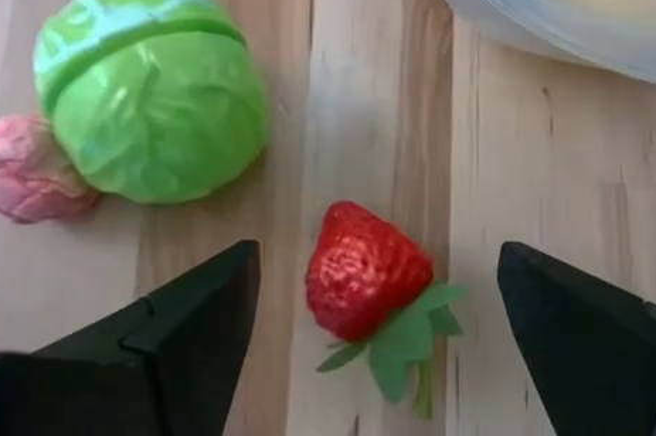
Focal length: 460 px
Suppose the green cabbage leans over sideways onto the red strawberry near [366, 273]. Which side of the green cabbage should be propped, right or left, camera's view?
Right
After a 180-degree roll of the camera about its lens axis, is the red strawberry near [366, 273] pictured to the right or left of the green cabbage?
Left
